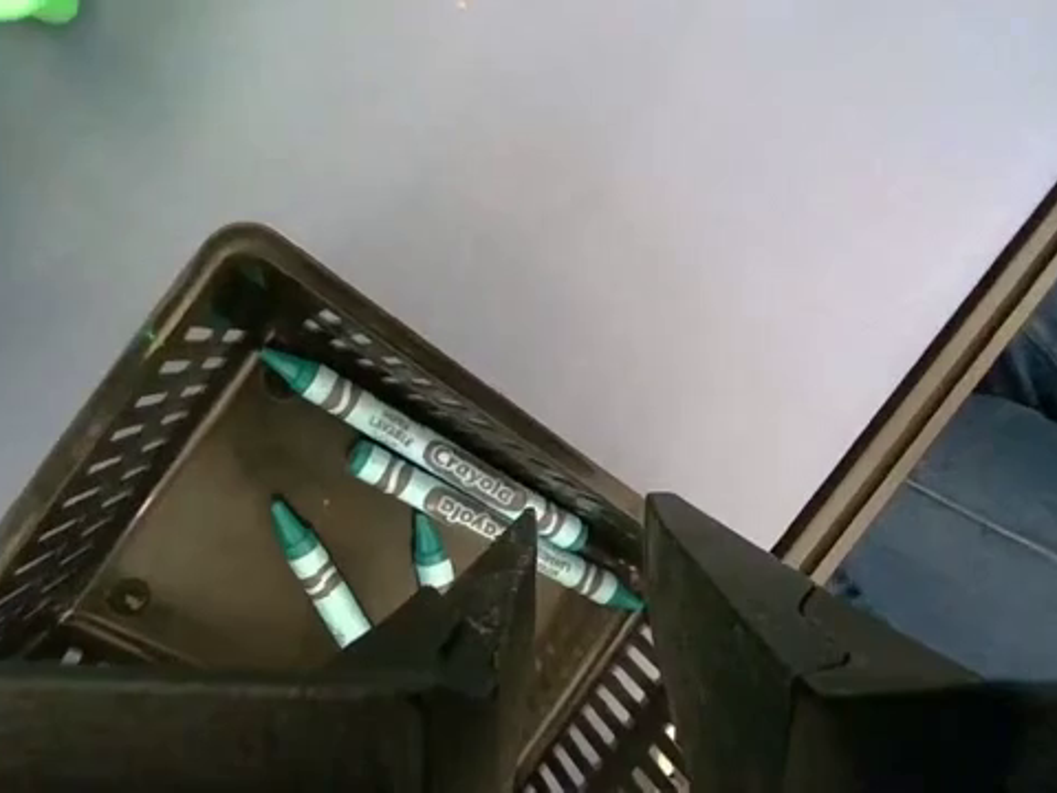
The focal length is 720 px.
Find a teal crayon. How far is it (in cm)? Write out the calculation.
Pixel: (327, 388)
Edges: (262, 350), (583, 543)
Span in pixels = √((583 - 262)² + (543 - 350)²) = 375 px
Physical span ≈ 9.1 cm
Depth = focal length · physical span / span in pixels = 720 · 9.1 / 375 = 17.5 cm
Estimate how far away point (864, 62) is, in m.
0.195
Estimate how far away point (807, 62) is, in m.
0.190
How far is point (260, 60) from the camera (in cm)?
15.3
